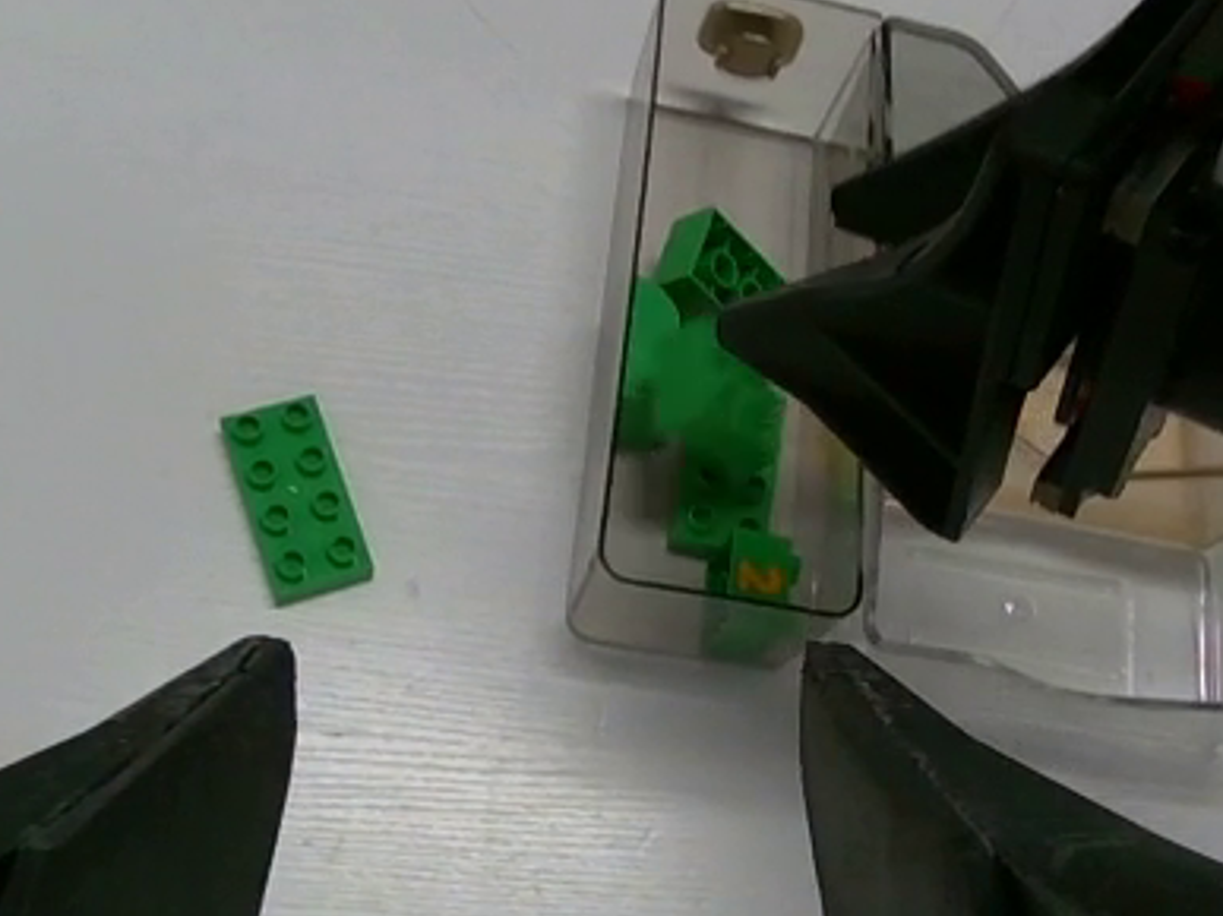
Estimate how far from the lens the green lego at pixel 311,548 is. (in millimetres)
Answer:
Estimated at 387 millimetres.
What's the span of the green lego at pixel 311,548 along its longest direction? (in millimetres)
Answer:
Somewhere around 64 millimetres.
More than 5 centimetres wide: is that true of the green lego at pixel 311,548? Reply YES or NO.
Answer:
NO.
